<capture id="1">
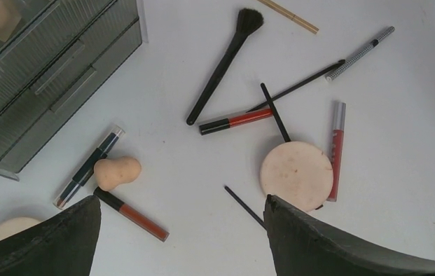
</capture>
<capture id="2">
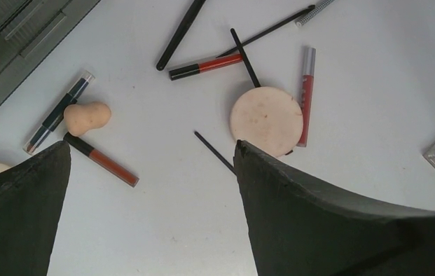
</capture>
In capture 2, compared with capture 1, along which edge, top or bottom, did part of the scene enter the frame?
Bottom
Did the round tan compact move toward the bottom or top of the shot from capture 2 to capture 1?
Bottom
